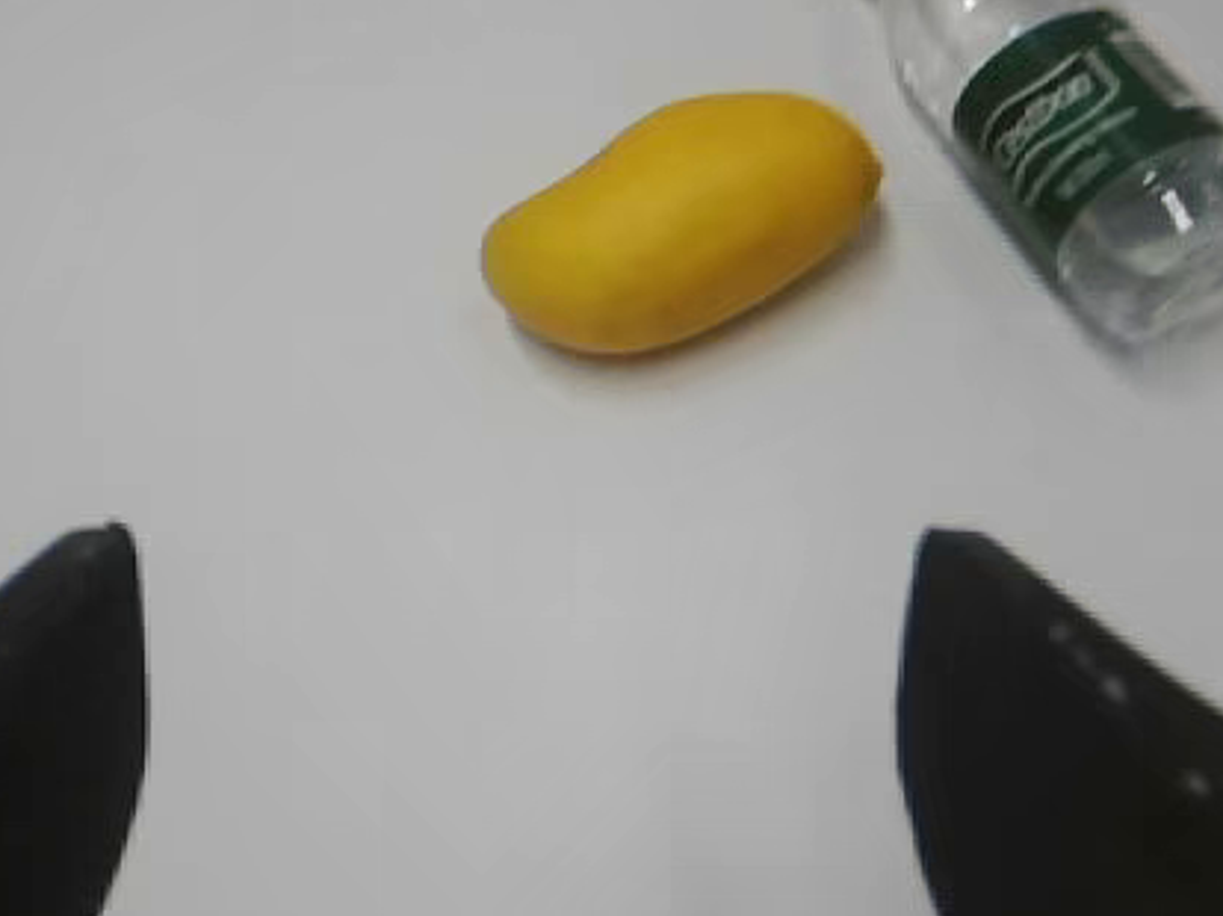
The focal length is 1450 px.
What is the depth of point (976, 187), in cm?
44.8
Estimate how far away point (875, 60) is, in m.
0.48
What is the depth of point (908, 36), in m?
0.45
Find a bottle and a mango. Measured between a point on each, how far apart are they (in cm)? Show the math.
Bottle: pixel (1147, 208), depth ≈ 37.5 cm
Mango: pixel (722, 193), depth ≈ 40.6 cm
Offset in the image plane ≈ 10.4 cm
Depth offset = 40.6 - 37.5 = 3.1 cm
Straight-line distance = √(offset in the image plane² + depth offset²) = √(10.4² + 3.1²) = 10.9 cm
